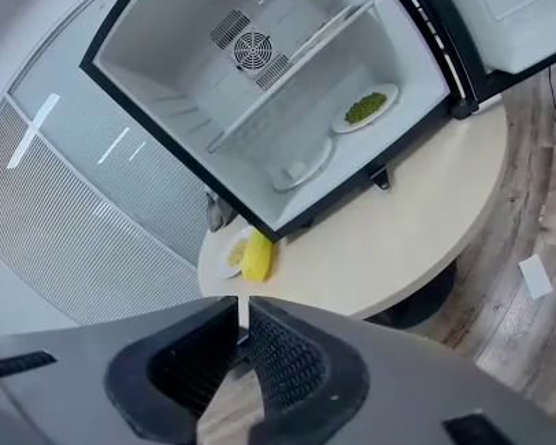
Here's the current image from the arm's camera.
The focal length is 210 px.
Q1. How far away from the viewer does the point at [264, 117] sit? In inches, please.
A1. 17.5

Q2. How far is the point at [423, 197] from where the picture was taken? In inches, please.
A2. 10.1

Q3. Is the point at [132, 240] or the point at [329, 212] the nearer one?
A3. point at [329, 212]

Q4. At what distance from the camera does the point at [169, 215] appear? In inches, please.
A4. 49.6

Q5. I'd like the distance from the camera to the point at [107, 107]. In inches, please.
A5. 35.1

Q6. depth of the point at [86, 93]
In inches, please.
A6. 31.8

